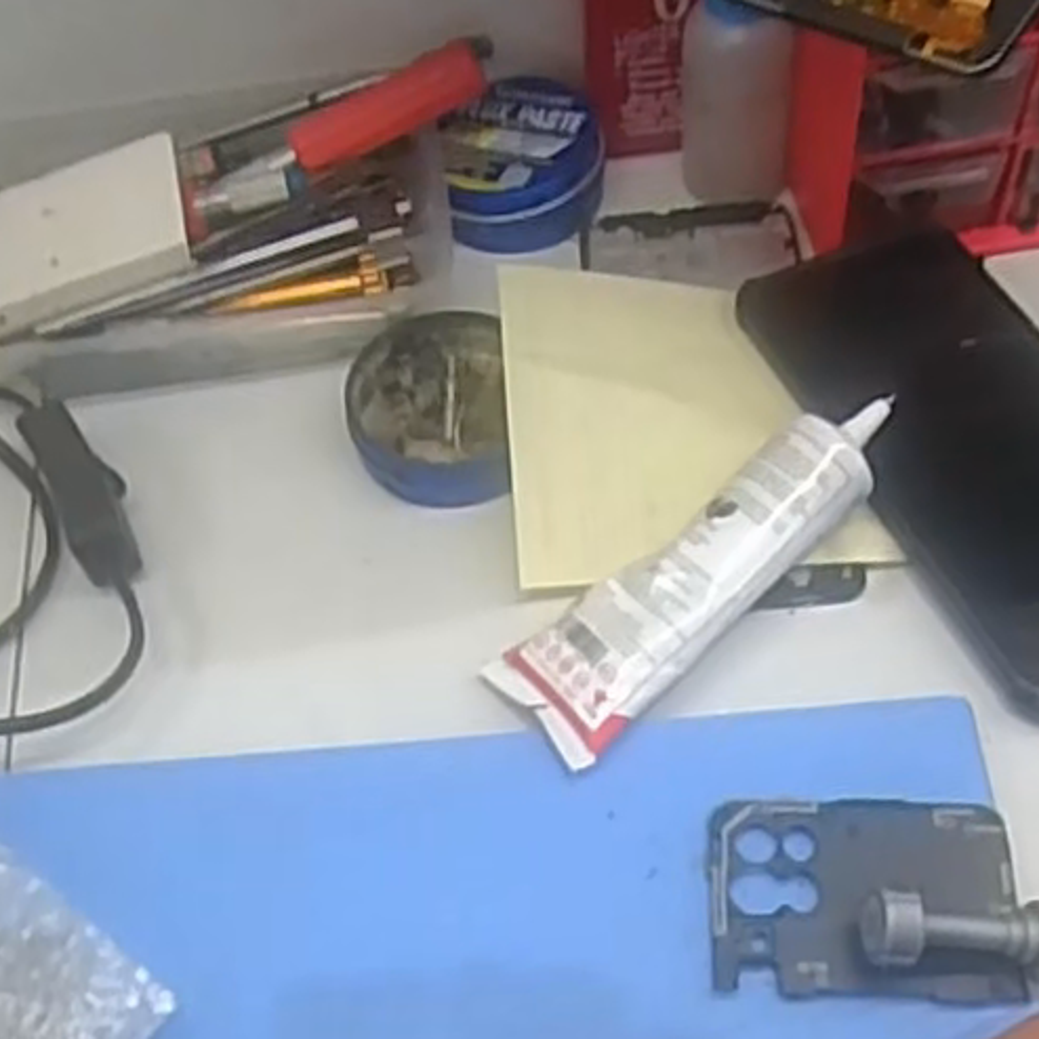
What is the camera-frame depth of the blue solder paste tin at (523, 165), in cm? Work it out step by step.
Opposite edges: (523, 75), (523, 254)
Actual size across the view ≈ 6.2 cm
Apparent size = 254 - 75 = 179 px
Focal length ≈ 1380 px
Distance = focal length * actual size / apparent size = 1380 * 6.2 / 179 = 47.8 cm
